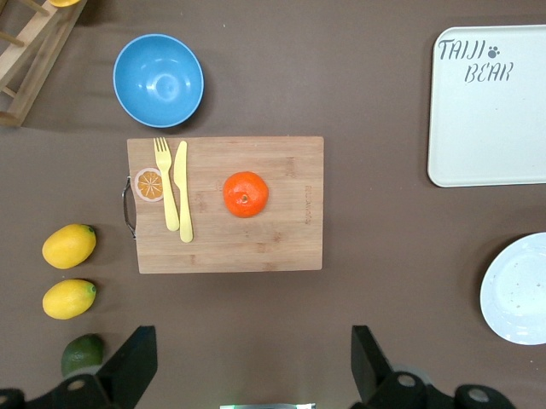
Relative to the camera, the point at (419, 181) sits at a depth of 594 mm.
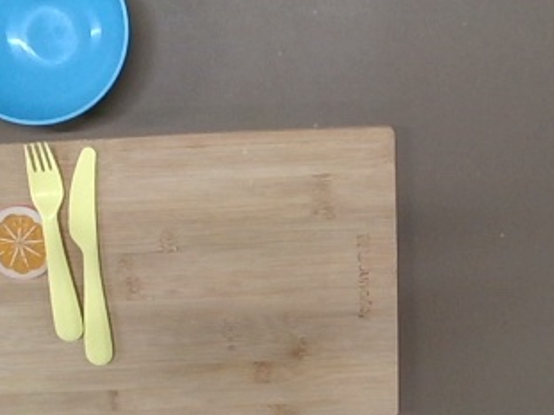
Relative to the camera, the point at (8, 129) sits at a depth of 536 mm.
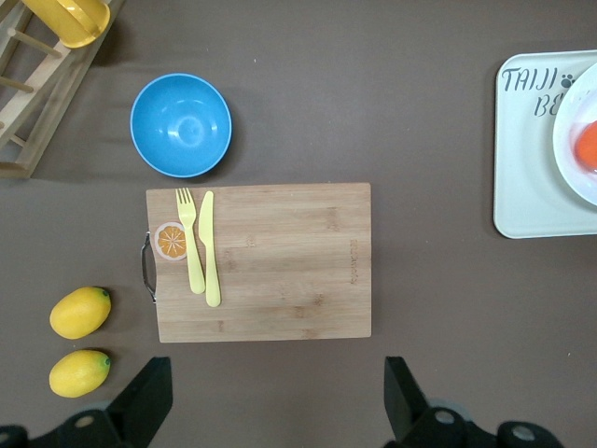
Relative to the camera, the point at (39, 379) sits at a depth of 581 mm.
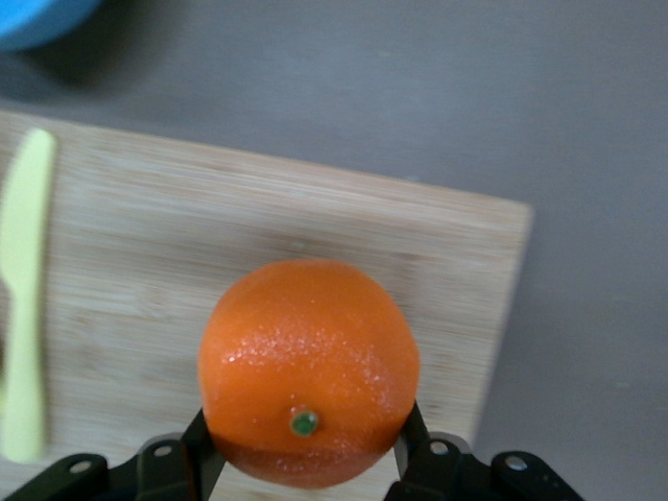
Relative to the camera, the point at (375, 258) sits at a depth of 202 mm.
